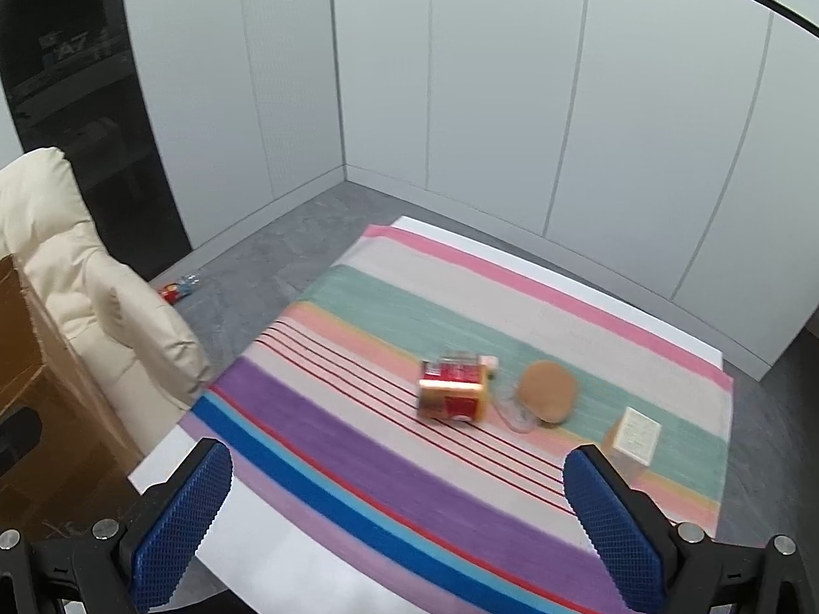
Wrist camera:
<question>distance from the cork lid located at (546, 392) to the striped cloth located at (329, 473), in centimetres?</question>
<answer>22 cm</answer>
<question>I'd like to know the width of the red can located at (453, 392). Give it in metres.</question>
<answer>0.06 m</answer>
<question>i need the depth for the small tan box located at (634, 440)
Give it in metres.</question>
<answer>0.30 m</answer>
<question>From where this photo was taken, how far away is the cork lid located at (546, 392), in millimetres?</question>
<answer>365 mm</answer>
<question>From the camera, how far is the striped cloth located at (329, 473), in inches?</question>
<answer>14 in</answer>
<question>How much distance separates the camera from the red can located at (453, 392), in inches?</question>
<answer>14 in</answer>
